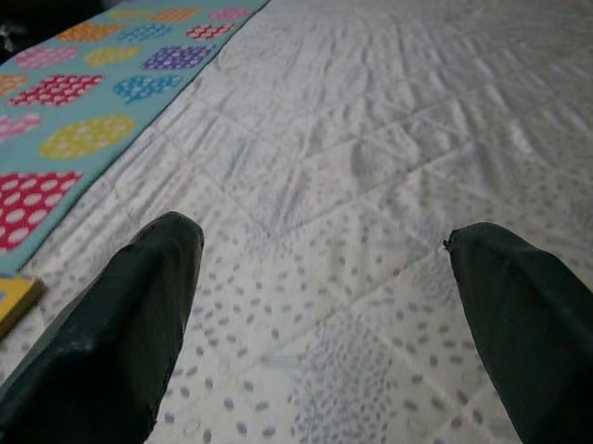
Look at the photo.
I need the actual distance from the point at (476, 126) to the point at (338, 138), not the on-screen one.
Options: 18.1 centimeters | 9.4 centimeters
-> 18.1 centimeters
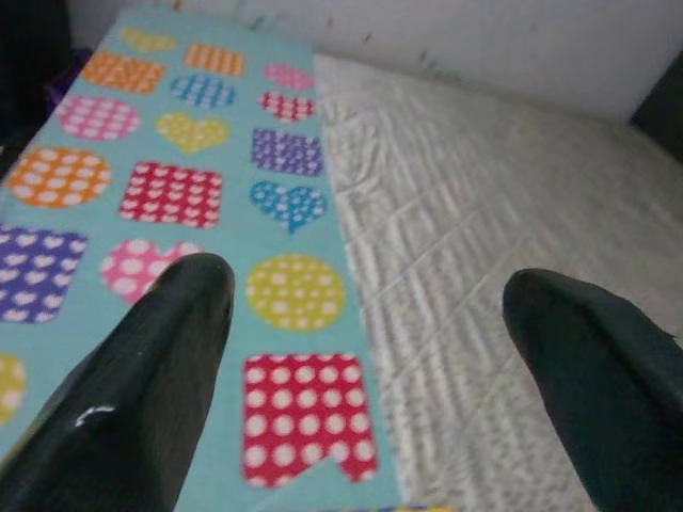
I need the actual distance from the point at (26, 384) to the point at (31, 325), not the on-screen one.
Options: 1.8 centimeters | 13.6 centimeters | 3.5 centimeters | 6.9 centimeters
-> 6.9 centimeters
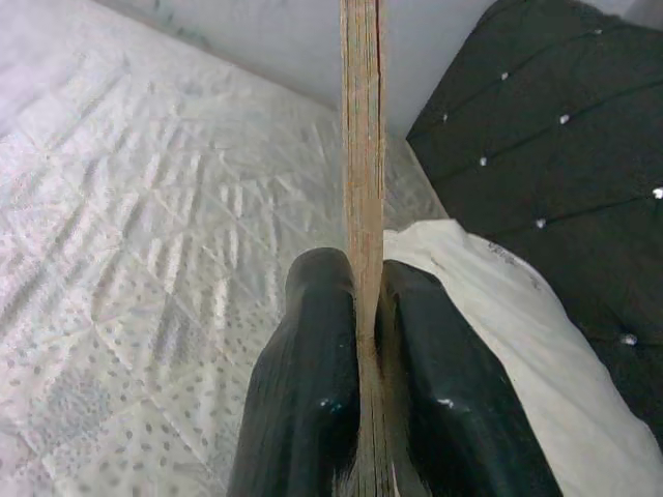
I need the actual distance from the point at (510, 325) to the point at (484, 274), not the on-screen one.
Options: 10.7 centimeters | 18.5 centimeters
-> 10.7 centimeters
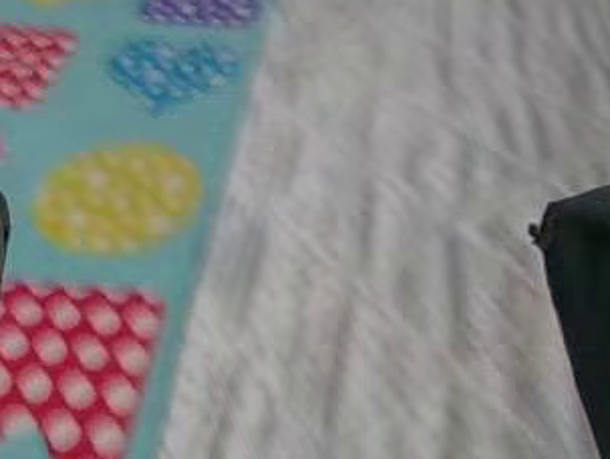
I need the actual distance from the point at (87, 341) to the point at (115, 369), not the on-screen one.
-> 3.1 centimeters
